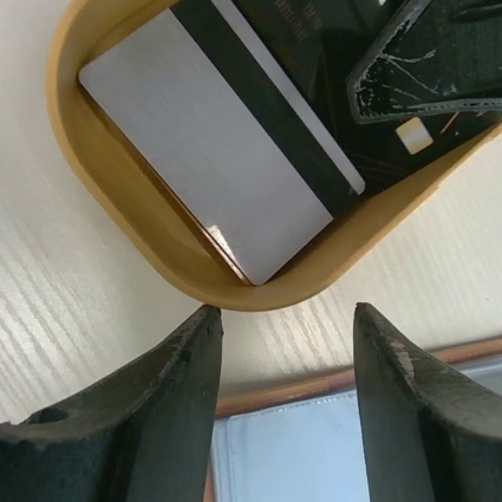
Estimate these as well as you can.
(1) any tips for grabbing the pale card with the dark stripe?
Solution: pinch it gently by its edges and try not to scratch the stripe.
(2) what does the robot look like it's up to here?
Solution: maybe picking up a card
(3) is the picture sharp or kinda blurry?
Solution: it's a bit soft and grainy, but the main things are still easy to make out.
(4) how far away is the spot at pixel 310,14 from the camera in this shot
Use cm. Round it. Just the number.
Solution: 17
